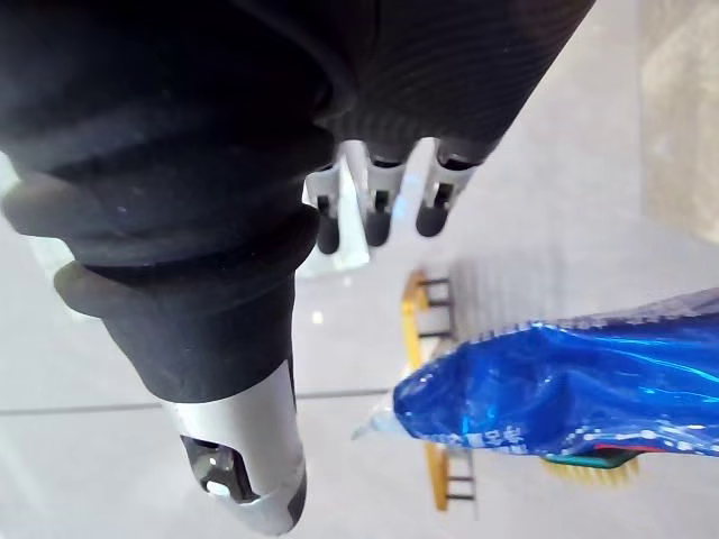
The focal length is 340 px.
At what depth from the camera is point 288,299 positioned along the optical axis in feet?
0.253

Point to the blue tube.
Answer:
[561,382]

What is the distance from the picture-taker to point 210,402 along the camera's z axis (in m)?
0.074

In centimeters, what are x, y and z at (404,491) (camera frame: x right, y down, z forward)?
(10.0, 38.1, 62.9)

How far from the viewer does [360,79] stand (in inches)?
2.61

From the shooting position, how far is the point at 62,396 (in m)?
0.770

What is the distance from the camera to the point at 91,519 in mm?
916

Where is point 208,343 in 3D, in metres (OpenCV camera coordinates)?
(-0.027, 0.011, 0.066)

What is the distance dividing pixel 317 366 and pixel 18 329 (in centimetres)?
67.2

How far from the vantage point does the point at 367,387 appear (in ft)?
1.827

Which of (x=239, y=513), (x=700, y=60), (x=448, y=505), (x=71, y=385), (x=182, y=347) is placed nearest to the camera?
(x=182, y=347)

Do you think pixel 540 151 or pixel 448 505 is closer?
pixel 540 151

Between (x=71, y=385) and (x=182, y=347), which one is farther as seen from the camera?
(x=71, y=385)

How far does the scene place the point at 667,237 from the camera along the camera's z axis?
36.6 centimetres

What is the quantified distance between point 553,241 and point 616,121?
0.131m

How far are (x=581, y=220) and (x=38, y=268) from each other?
0.881 meters

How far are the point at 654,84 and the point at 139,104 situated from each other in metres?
0.379

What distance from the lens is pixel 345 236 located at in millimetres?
464
